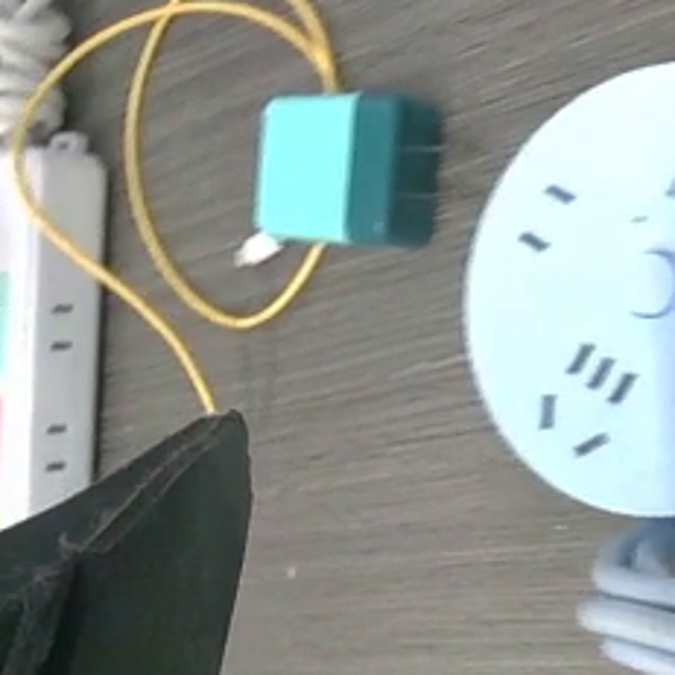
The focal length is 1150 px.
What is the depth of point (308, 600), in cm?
34.9
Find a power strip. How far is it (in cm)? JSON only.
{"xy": [42, 302], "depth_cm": 38.6}
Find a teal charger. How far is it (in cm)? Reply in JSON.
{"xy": [349, 159], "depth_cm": 30.4}
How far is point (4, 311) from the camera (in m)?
0.391
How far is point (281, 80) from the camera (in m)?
0.362
